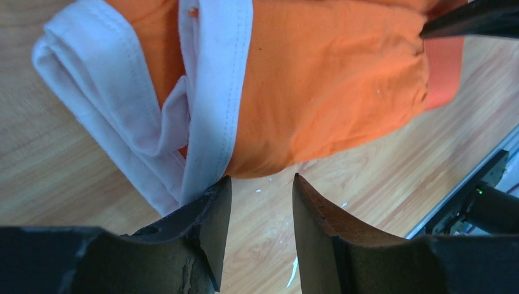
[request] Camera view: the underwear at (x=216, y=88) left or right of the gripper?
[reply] Pretty sure it's left.
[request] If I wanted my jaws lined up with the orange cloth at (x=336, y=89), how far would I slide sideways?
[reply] Just about 0.040 m right.
